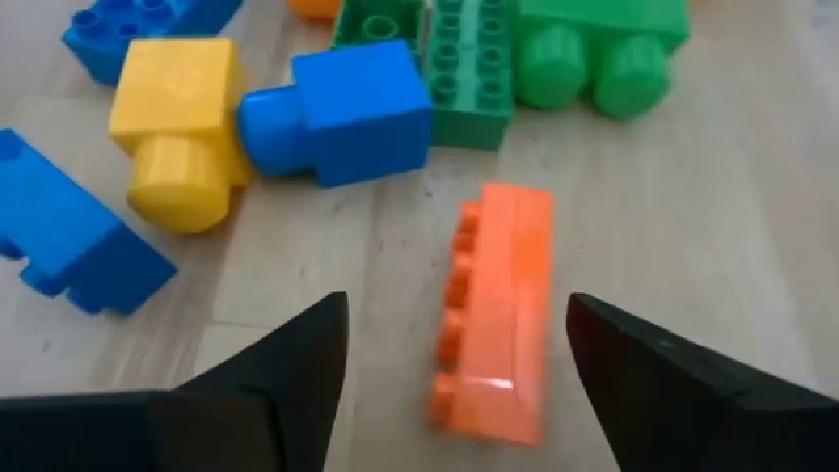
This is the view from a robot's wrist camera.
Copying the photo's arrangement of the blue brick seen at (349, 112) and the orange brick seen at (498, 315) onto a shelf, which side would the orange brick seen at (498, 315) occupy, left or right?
right
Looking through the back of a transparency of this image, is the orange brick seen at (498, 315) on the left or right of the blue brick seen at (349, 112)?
left
